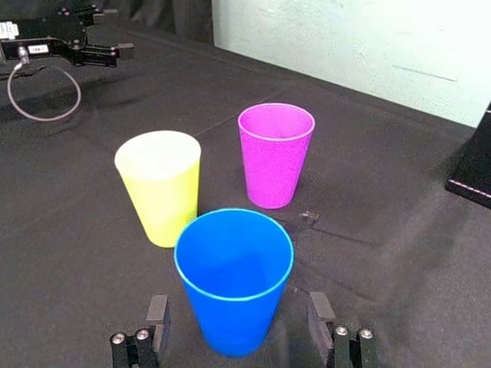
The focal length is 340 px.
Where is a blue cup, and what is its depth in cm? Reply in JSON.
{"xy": [233, 277], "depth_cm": 23.7}
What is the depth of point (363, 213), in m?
0.315
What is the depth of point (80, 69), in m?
0.620
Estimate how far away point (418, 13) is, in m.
0.625
